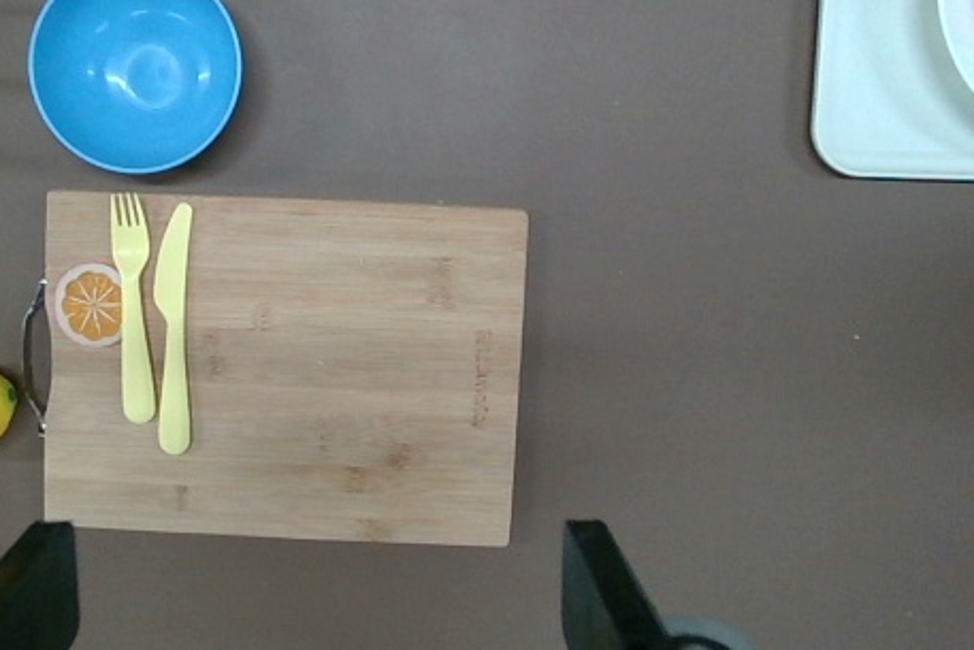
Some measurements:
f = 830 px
For the board at x=282, y=367, what's the left/right correction for the gripper? 5.3 centimeters left.
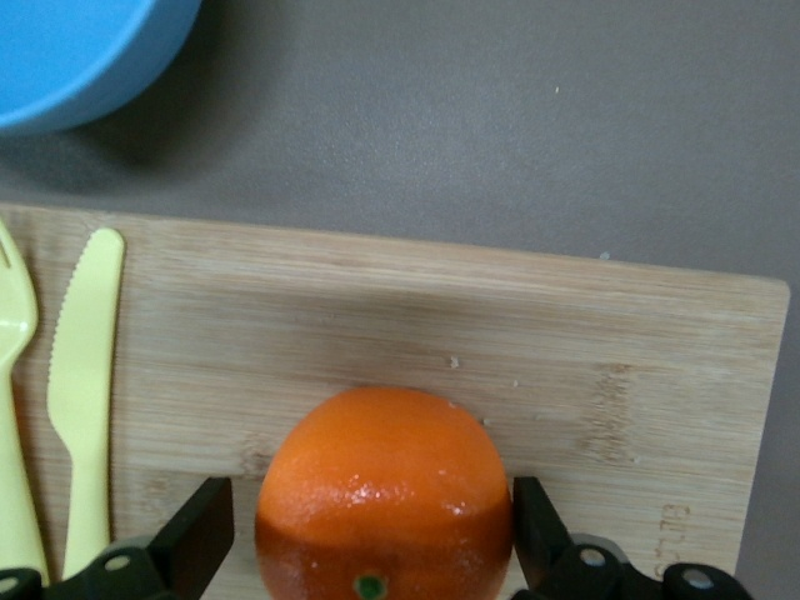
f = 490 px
For the orange at x=385, y=495, what's the left/right correction for the gripper? 0.6 centimeters right.
